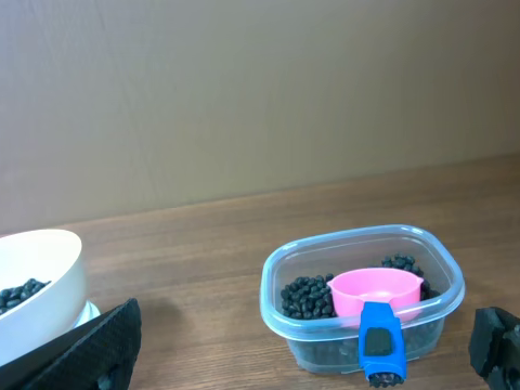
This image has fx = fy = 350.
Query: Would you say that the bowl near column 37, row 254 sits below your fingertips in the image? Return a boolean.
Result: False.
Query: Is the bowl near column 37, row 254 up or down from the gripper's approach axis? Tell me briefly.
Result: Shift down.
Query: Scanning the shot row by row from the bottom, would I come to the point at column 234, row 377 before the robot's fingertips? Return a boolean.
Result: True.
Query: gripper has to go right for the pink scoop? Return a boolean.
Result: true
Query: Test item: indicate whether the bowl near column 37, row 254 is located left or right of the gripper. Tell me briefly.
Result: Left, as far as I can tell.
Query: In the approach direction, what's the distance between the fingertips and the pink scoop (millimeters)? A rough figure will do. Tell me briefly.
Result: 181mm or so.
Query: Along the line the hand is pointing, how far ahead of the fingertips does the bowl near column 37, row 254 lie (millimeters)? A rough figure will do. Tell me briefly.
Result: Something like 232mm.
